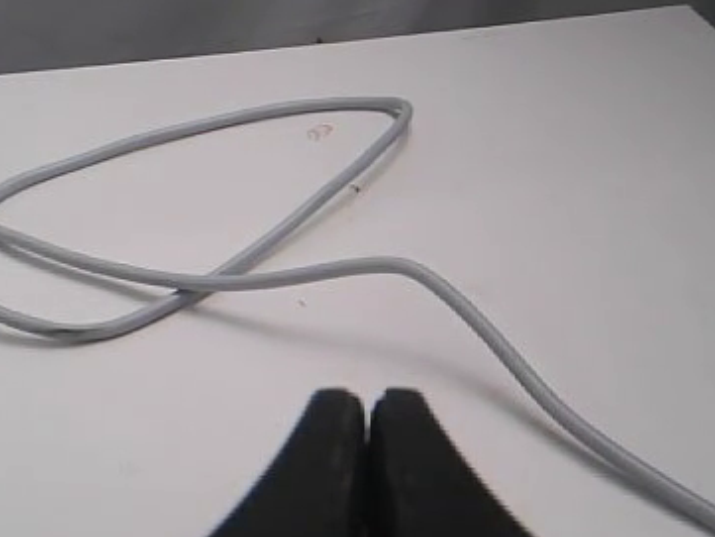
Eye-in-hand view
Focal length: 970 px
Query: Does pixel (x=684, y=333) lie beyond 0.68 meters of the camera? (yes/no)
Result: No
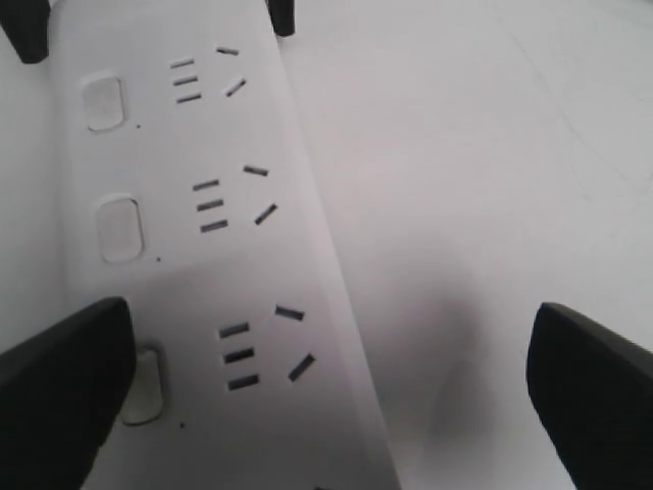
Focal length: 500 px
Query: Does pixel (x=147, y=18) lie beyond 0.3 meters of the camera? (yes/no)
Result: No
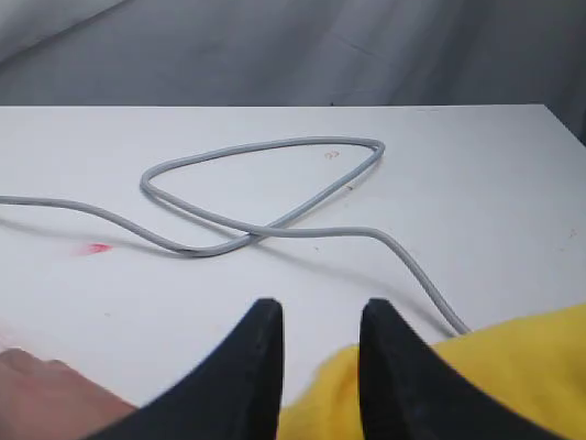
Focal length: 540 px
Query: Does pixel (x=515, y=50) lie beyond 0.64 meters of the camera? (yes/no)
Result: Yes
